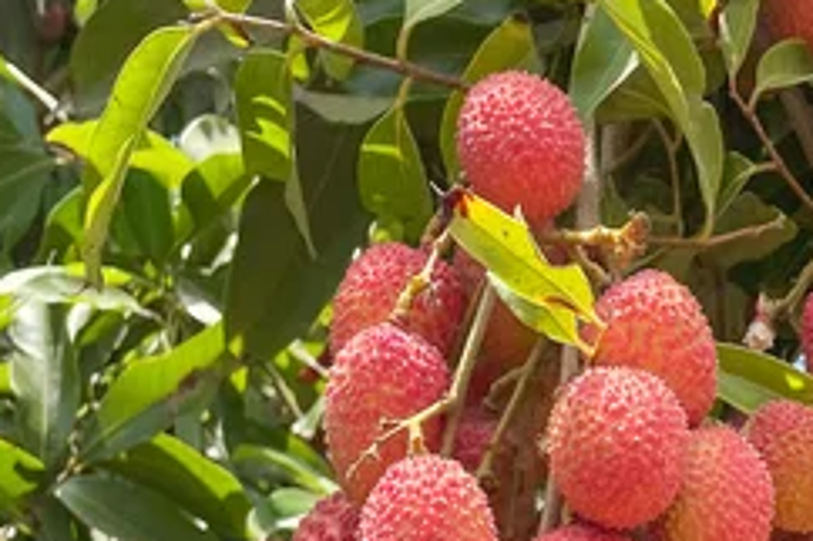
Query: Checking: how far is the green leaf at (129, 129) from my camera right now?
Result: The estimated depth of the green leaf at (129, 129) from the camera is 0.563 metres.
